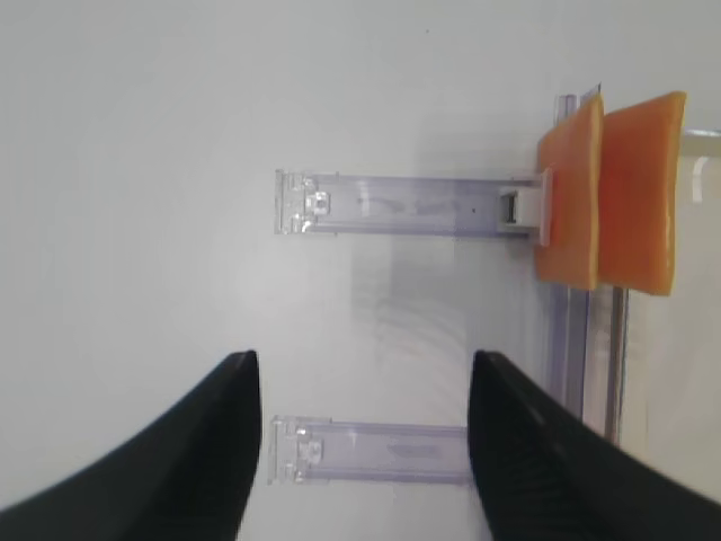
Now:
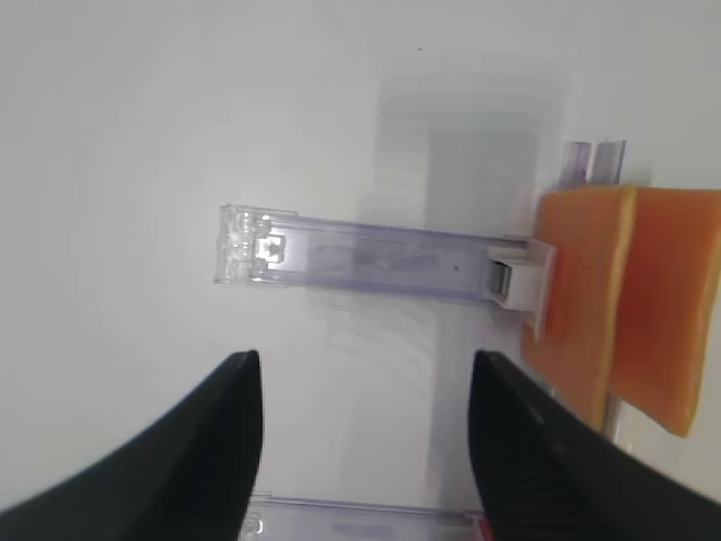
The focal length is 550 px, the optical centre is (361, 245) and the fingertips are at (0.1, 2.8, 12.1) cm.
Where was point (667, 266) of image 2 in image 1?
[637, 166]
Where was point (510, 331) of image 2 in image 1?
[525, 258]
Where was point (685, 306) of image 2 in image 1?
[653, 192]
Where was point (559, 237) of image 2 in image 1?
[552, 160]
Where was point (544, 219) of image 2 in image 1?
[542, 156]
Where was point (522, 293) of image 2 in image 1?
[527, 212]
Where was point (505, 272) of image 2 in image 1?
[513, 200]
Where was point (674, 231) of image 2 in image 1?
[638, 136]
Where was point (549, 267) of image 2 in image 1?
[546, 185]
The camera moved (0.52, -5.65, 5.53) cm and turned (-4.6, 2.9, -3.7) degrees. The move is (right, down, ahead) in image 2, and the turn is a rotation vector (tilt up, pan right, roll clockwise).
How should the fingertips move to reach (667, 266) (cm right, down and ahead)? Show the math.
Match in image 1: (637, 166)
Lens distortion: small
Corrected for the turn = (637, 166) rotated by (4.6, -2.9, 3.7) degrees = (612, 140)
Disparity in y = 140 - 266 = -126 px
Pixels from centre = 140 - 245 = -105 px
Depth = (focal length * move down - pixels from centre * move ahead) / disparity = (550 * (-5.65) - (-105) * 5.53) / (-126) = (-3107.5 - (-580.65)) / (-126) = -2526.85 / (-126) = 20.1 cm
Right of the camera: about 11.0 cm
Down from the camera: about 0.7 cm
From the fingertips = (right, down, depth) - fingertips = (11.0, 0.7, 20.1) - (0.1, 2.8, 12.1) = (10.9, -2.1, 8.0) cm
Would the fingertips close on that exact spot? no
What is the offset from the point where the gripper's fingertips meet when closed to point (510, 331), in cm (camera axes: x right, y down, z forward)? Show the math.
Match in image 1: (525, 258)
Lens distortion: small
Corrected for the turn = (525, 258) rotated by (4.6, -2.9, 3.7) degrees = (495, 223)
Disparity in y = 223 - 331 = -108 px
Pixels from centre = 223 - 245 = -22 px
Depth = (focal length * move down - pixels from centre * move ahead) / disparity = (550 * (-5.65) - (-22) * 5.53) / (-108) = (-3107.5 - (-121.66)) / (-108) = -2985.84 / (-108) = 27.6 cm
Right of the camera = (x - centre x) * depth / focal length = (510 - 361) * 27.6 / 550 = 7.5 cm
Down from the camera = (y - centre y) * depth / focal length = (331 - 245) * 27.6 / 550 = 4.3 cm
From the fingertips = (right, down, depth) - fingertips = (7.5, 4.3, 27.6) - (0.1, 2.8, 12.1) = (7.4, 1.5, 15.5) cm
Would the fingertips close on that exact spot? no
